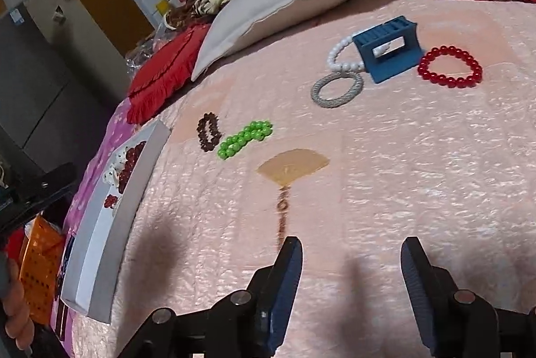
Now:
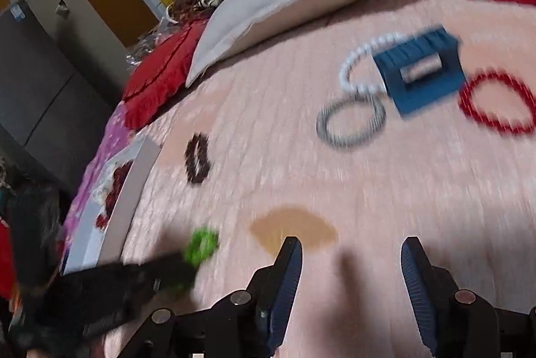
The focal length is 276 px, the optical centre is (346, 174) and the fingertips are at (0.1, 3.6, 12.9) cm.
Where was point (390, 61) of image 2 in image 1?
[364, 41]
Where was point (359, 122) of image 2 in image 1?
[343, 88]
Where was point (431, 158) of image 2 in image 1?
[398, 107]
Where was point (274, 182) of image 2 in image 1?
[278, 137]
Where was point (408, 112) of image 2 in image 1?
[380, 79]
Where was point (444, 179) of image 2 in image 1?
[407, 119]
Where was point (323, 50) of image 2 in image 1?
[313, 43]
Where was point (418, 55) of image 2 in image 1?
[385, 35]
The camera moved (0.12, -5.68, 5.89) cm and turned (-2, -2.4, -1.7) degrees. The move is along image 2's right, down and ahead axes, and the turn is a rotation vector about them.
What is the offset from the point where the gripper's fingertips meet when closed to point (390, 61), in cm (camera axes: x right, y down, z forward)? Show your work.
Same point in image 1: (364, 41)
Lens distortion: too large to triangulate
Depth by eye ~ 17.6 cm
Right of the camera ~ 3.0 cm
Down from the camera ~ -7.7 cm
From the fingertips = (right, down, depth) - fingertips = (3.0, -7.7, 17.6) - (0.1, 3.6, 12.9) = (2.9, -11.3, 4.7) cm
Would closing now pinch that exact spot? no
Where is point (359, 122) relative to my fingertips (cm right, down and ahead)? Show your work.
Same point in image 1: (343, 88)
Lens distortion: small
With the camera's turn undone = (343, 88) rotated by (2, 2.4, 1.7) degrees = (357, 77)
Shift in y = 77 - 122 = -45 px
Pixels from centre = 77 - 174 = -97 px
Depth = (focal length * move down - pixels from centre * move ahead) / shift = (276 * (-5.68) - (-97) * 5.89) / (-45) = (-1567.68 - (-571.33)) / (-45) = -996.35 / (-45) = 22.1 cm
Right of the camera = (x - centre x) * depth / focal length = (359 - 346) * 22.1 / 276 = 1.0 cm
Down from the camera = (y - centre y) * depth / focal length = (122 - 174) * 22.1 / 276 = -4.2 cm
From the fingertips = (right, down, depth) - fingertips = (1.0, -4.2, 22.1) - (0.1, 3.6, 12.9) = (0.9, -7.8, 9.2) cm
Would closing now pinch that exact spot? no
